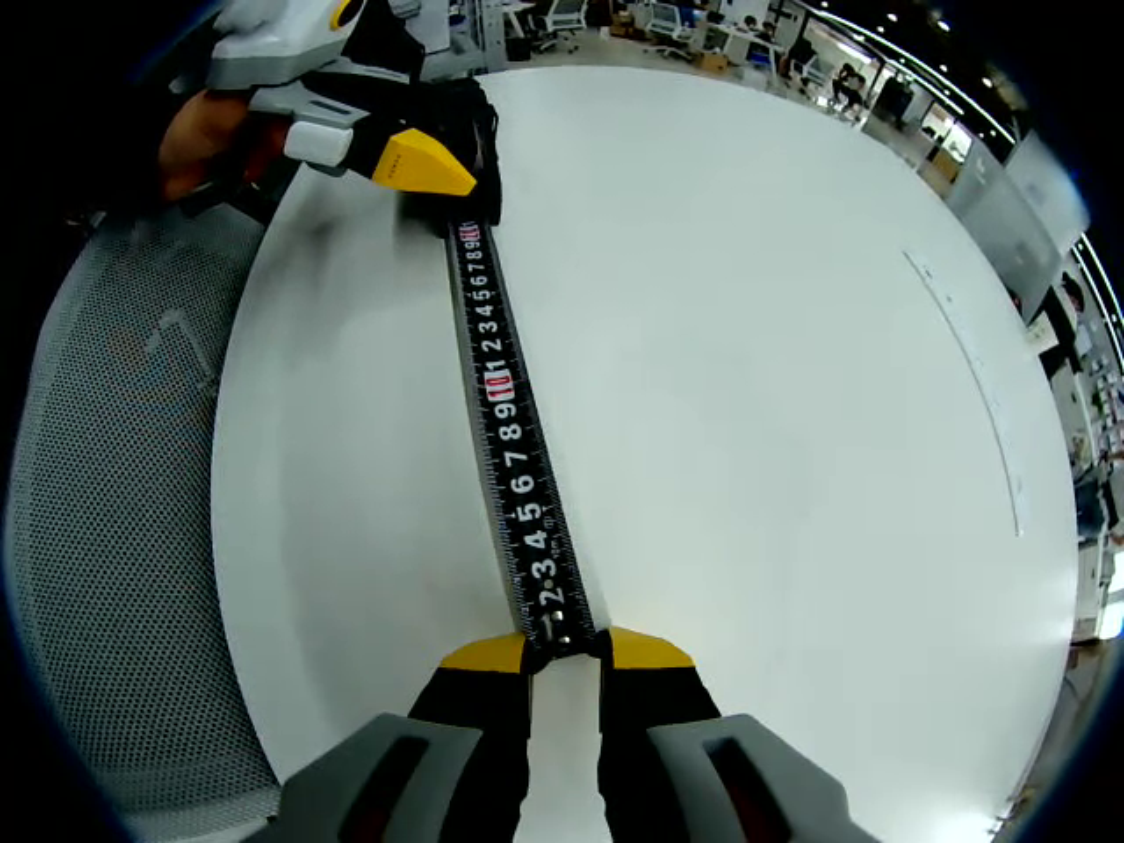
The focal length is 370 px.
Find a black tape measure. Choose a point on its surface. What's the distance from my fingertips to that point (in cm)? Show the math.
Where the fingertips would meet: pixel (577, 616), depth ≈ 12.5 cm
Black tape measure: pixel (520, 490), depth ≈ 12.0 cm
Forward = object depth - fingertip depth = 12.0 - 12.5 = -0.5 cm
Right of the fingertips ≈ -1.9 cm
Down from the fingertips ≈ -4.7 cm
Straight-line distance = √(forward² + right² + down²) = √((-0.5)² + (-1.9)² + (-4.7)²) = 5.1 cm
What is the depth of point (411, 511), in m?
0.138
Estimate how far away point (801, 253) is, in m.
0.193
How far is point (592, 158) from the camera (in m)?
0.212
